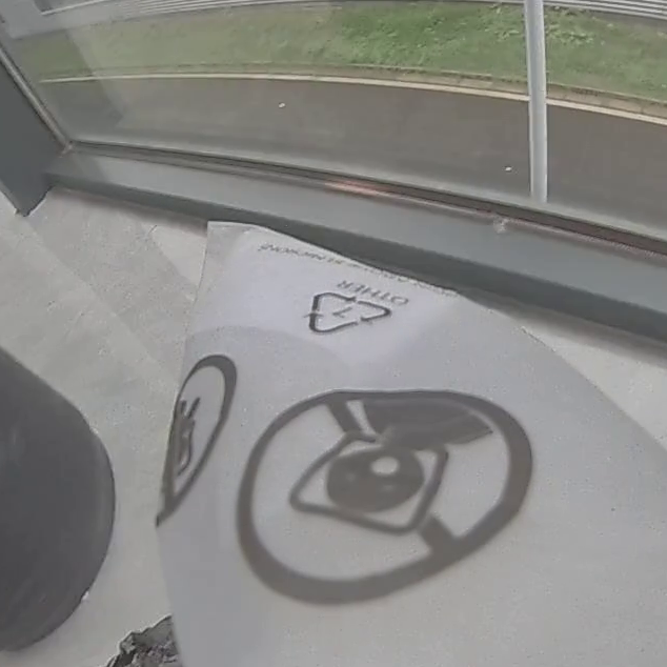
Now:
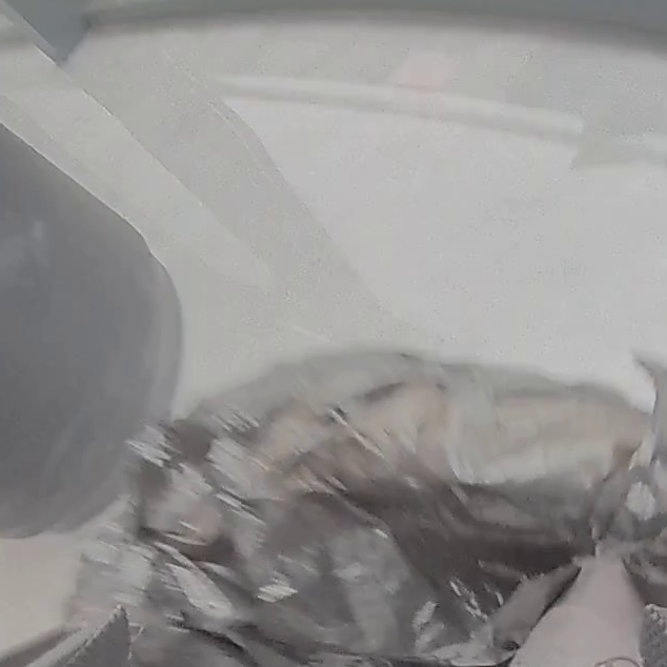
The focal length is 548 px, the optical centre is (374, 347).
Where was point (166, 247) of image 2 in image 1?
[104, 424]
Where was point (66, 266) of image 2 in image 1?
[34, 466]
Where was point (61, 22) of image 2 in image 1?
[25, 177]
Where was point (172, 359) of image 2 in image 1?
[106, 523]
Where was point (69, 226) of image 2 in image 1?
[37, 434]
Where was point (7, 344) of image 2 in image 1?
out of view
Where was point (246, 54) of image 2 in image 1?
[183, 256]
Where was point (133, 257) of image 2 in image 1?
[80, 449]
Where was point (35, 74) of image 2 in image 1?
out of view
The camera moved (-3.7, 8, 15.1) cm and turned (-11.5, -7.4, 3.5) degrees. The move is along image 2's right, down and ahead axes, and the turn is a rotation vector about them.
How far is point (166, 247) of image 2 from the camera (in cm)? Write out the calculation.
In image 1: (104, 424)
Lens distortion: too large to triangulate
Depth by eye ≈ 52.3 cm
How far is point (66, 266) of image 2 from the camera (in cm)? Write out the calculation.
In image 1: (34, 466)
Lens distortion: too large to triangulate
Depth by eye ≈ 31.9 cm
